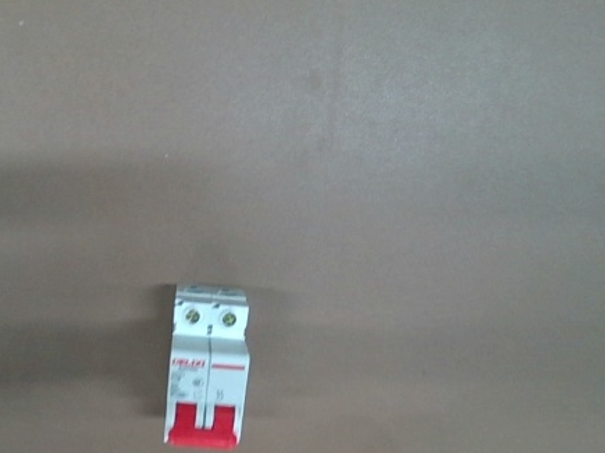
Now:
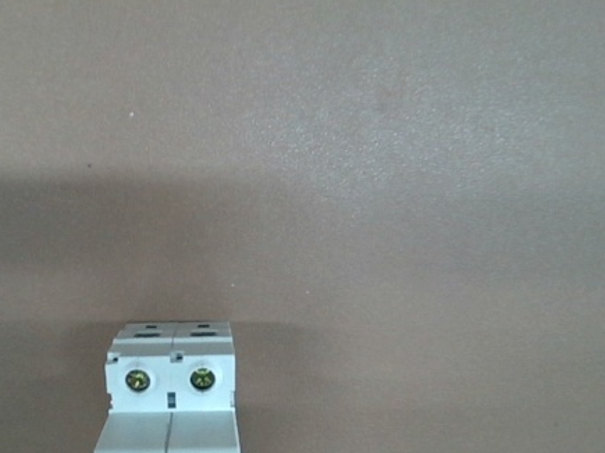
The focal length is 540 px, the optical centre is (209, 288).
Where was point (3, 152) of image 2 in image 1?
[94, 178]
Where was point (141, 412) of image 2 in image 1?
[193, 334]
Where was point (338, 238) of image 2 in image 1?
[306, 232]
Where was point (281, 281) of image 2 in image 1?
[270, 259]
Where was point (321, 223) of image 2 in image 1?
[296, 222]
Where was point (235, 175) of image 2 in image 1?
[241, 193]
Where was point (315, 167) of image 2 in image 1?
[291, 188]
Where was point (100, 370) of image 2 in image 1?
[154, 317]
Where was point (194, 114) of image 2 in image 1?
[215, 155]
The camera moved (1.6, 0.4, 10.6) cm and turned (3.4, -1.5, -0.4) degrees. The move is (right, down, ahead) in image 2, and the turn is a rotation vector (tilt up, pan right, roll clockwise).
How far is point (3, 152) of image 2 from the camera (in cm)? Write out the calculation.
In image 1: (94, 178)
Lens distortion: small
Without the rotation = (94, 178) rotated by (-3.4, 1.5, 0.4) degrees = (110, 211)
Parallax in x = 110 − 3 = 107 px
Pixels from centre = 110 − 209 = -99 px
Depth = (focal length × move right − pixels from centre × move ahead) / parallax = (540 × 1.6 − (-99) × 10.6) / 107 = (864 − (-1049.4)) / 107 = 1913.4 / 107 = 17.9 cm
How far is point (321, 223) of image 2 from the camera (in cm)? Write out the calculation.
In image 1: (296, 222)
Lens distortion: small
Without the rotation = (296, 222) rotated by (-3.4, 1.5, 0.4) degrees = (310, 255)
Parallax in y = 255 − 223 = 32 px
Pixels from centre = 255 − 288 = -33 px
Depth = (focal length × move down − pixels from centre × move ahead) / parallax = (540 × 0.4 − (-33) × 10.6) / 32 = (216 − (-349.8)) / 32 = 565.8 / 32 = 17.7 cm
